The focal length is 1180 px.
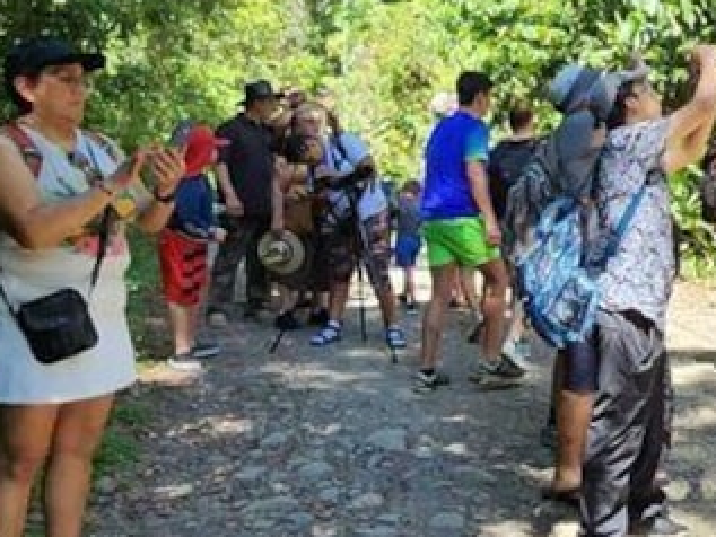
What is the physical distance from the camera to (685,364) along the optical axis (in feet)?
25.0

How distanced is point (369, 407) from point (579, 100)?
261 centimetres

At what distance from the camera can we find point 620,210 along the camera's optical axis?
422 cm

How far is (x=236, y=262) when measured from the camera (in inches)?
375

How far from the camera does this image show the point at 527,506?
16.3 feet

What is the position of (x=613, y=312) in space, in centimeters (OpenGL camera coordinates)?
(90, -15, -422)

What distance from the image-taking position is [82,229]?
3.46m

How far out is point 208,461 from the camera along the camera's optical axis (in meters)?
5.64

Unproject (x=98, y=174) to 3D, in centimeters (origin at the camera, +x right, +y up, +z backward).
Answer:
(-81, 29, -365)

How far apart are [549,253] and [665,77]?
6.76 metres

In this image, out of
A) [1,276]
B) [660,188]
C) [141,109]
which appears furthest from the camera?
[141,109]

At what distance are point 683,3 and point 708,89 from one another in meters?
6.20

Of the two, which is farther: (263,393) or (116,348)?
(263,393)

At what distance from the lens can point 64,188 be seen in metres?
3.49

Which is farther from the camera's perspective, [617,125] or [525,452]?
[525,452]

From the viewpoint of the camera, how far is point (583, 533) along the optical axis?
426 centimetres

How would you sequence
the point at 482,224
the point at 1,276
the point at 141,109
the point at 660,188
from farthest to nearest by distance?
the point at 141,109, the point at 482,224, the point at 660,188, the point at 1,276

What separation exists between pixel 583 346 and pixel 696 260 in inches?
278

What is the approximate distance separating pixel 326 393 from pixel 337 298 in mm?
1737

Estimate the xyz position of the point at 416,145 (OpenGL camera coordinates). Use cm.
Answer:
(90, 191, -1817)

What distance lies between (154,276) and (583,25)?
5033mm

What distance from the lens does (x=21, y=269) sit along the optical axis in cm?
344

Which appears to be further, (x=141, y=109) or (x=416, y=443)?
(x=141, y=109)
